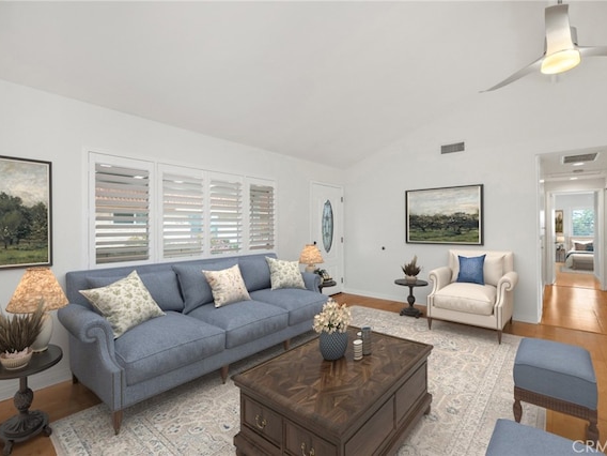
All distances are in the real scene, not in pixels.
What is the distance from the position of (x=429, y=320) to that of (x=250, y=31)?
3853 millimetres

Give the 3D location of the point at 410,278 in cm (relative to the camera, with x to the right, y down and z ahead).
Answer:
(164, 77, 466)

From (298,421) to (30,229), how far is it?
2.74 metres

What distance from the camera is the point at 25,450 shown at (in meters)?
2.01

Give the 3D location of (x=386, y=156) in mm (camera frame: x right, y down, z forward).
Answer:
(1519, -1297, 5613)

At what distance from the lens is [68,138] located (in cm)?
295

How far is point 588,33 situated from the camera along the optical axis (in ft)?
11.1

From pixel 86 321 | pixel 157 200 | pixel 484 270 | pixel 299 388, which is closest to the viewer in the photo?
pixel 299 388

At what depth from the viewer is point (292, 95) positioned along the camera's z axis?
365cm

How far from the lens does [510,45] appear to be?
11.4 ft

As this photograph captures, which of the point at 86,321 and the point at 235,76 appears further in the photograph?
the point at 235,76

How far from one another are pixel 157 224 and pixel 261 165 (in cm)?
178

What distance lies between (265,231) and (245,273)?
106cm

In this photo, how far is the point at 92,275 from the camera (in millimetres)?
2889

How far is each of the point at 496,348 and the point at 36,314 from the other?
4202 mm

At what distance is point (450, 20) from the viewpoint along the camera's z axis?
120 inches

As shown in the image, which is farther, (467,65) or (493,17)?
(467,65)

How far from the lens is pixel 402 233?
5448 millimetres

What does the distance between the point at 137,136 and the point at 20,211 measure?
126cm

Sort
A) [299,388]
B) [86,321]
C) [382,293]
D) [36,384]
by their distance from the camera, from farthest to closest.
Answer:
1. [382,293]
2. [36,384]
3. [86,321]
4. [299,388]

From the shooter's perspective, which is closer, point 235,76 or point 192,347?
point 192,347

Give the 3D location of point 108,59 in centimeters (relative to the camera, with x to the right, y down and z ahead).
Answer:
(-160, -138, 260)

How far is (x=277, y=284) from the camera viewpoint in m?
3.93
